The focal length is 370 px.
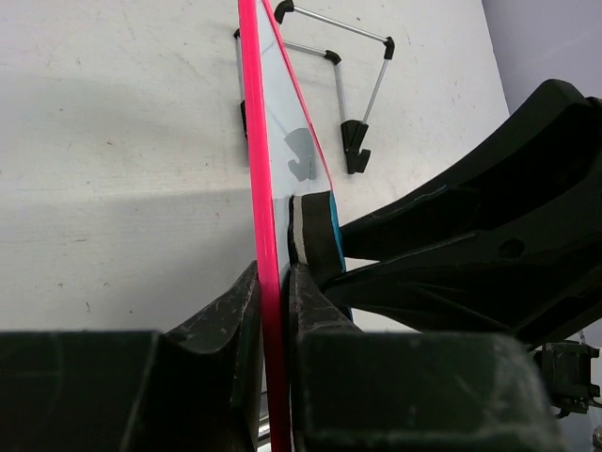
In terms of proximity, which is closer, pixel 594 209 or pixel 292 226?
pixel 594 209

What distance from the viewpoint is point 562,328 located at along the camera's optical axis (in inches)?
5.90

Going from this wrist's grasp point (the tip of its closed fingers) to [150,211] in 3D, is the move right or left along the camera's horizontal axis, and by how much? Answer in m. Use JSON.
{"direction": "left", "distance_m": 0.134}

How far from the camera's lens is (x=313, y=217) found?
0.527 ft

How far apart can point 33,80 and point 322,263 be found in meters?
0.325

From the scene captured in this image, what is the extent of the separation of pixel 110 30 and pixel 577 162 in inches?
16.00

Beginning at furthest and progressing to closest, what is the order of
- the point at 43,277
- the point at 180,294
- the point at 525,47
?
the point at 525,47
the point at 180,294
the point at 43,277

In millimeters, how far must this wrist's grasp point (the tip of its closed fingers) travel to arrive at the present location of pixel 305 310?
57

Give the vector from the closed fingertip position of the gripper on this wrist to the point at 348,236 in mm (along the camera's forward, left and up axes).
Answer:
(35, -32, 13)

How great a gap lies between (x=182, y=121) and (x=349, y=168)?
22.1 cm

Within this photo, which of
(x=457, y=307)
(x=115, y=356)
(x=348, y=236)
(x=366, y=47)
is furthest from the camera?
(x=366, y=47)

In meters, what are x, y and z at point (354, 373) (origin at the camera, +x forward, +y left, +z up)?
(0.032, -0.005, -0.012)

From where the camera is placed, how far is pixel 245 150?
42.2 centimetres

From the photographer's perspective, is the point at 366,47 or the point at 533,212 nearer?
the point at 533,212

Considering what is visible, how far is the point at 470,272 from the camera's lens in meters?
0.142

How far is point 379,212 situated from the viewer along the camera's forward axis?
7.11 inches

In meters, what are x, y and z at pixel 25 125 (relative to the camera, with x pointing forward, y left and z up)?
(0.313, 0.230, 0.089)

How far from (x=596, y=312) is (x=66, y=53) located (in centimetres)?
43.1

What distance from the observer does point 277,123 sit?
5.78 inches

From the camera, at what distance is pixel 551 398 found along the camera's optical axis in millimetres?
485

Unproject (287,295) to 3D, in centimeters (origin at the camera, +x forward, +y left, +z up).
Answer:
(13.0, 0.2, -2.3)

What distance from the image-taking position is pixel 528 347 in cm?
16.1

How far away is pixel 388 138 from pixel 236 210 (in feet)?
0.912

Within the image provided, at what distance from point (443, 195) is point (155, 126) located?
30.6 centimetres

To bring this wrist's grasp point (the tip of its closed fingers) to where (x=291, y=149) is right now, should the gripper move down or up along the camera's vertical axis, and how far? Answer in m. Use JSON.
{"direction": "up", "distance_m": 0.054}

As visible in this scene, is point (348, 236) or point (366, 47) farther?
point (366, 47)

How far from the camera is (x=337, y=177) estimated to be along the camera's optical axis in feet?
1.594
